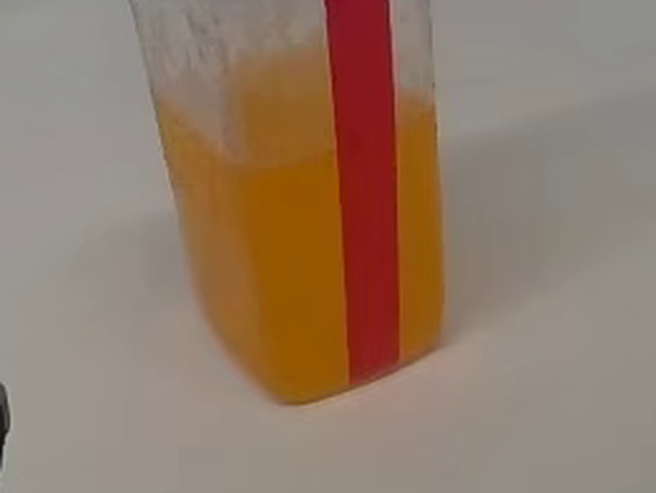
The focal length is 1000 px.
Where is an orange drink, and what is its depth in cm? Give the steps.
Pixel: (297, 262)
Edge pixels: (148, 65), (431, 49)
Span in the image = sqrt((431 - 148)^2 + (65 - 49)^2) = 283 px
Physical span ≈ 5.5 cm
Distance = focal length * physical span / span in the image = 1000 * 5.5 / 283 = 19.4 cm
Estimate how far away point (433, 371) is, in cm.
21.5
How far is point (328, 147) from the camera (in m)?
0.182
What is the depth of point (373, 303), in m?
0.202
